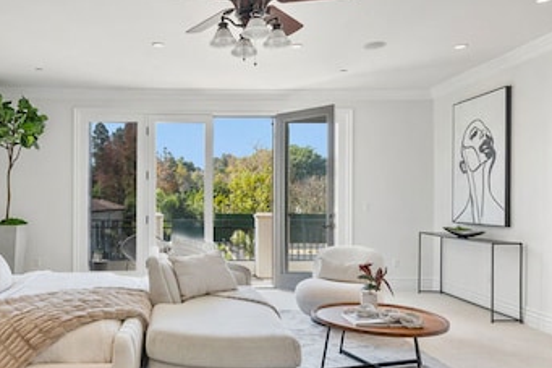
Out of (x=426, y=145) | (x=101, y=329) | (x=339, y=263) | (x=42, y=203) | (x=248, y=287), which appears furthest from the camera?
(x=426, y=145)

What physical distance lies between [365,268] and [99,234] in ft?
12.6

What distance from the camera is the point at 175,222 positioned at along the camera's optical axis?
20.6ft

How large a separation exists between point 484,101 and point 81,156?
4758mm

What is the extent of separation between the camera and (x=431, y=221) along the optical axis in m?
6.87

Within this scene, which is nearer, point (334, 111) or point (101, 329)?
point (101, 329)

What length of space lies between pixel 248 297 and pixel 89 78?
138 inches

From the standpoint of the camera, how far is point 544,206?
498cm

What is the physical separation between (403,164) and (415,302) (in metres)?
1.87

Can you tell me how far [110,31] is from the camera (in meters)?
4.01

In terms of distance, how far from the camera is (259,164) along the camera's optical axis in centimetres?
695

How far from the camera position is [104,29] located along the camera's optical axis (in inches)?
156

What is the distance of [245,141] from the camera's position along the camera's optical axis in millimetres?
6744

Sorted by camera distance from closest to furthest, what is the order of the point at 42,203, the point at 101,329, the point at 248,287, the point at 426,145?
the point at 101,329
the point at 248,287
the point at 42,203
the point at 426,145

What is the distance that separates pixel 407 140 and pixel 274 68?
235 cm

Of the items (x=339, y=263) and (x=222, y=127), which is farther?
(x=222, y=127)

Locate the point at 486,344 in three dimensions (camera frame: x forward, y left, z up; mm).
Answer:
(4331, -1710, -1346)

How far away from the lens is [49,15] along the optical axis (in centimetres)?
360

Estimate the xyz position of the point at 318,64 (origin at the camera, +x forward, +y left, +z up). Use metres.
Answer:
(5.39, -0.41, 1.27)

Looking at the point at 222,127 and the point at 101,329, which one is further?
the point at 222,127

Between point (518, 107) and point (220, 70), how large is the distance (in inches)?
120

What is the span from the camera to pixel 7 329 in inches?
88.7

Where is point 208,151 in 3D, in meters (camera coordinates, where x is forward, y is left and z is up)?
(6.39, 0.93, 0.43)
